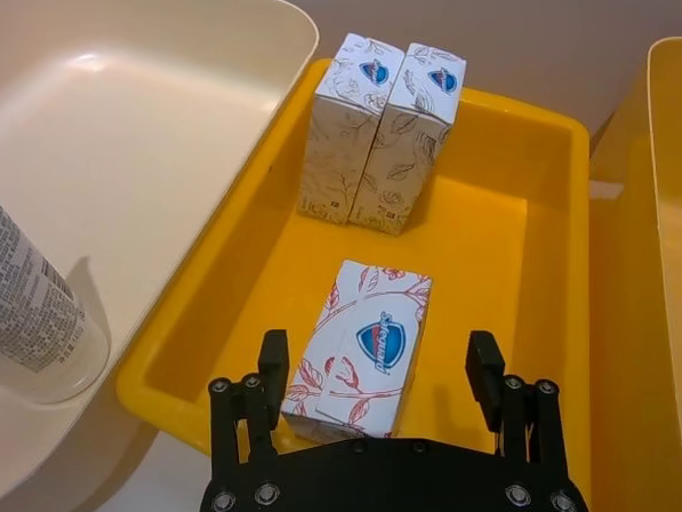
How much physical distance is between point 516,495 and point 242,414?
83 millimetres

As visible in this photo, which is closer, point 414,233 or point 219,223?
point 219,223

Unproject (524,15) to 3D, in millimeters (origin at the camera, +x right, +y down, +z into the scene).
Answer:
(115, -150, 275)

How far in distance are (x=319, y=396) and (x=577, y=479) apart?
0.102m

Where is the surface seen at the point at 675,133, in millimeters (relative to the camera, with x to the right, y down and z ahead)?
(224, -82, 292)

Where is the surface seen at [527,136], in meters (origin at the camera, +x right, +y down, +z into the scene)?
(0.120, -0.077, 0.285)

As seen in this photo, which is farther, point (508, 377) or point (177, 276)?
point (177, 276)

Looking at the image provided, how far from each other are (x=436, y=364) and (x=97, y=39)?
1.242 feet

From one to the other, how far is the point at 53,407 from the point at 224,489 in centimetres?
17.0

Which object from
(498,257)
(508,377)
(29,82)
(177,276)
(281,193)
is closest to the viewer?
(508,377)

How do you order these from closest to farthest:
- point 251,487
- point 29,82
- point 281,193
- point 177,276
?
1. point 251,487
2. point 177,276
3. point 281,193
4. point 29,82

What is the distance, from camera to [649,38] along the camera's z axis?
0.860 ft

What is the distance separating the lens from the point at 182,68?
37.9cm

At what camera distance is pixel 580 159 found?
257 millimetres

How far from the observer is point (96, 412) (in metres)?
0.166

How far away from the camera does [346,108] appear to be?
0.223m

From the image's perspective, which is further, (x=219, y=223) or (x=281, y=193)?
(x=281, y=193)

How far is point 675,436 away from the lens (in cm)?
12.6

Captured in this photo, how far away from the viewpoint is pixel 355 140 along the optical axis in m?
0.238

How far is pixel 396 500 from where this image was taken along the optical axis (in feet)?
0.351

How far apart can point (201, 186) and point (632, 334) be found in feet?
0.890

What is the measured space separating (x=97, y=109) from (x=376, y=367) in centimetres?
33.3

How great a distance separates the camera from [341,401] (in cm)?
13.8
